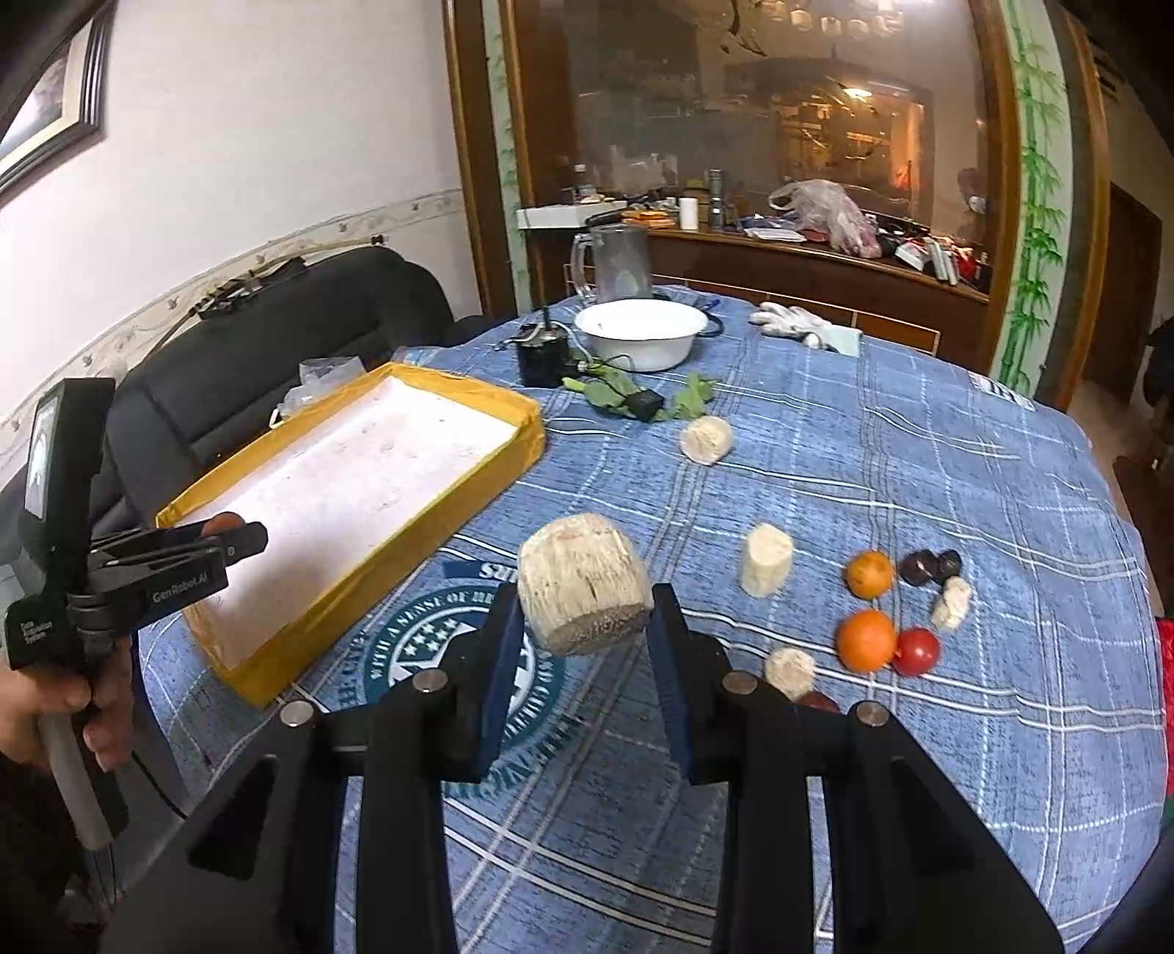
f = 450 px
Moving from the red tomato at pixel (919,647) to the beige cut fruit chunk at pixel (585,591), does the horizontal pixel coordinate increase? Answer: no
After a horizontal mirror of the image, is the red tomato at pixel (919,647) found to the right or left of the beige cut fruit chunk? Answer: left
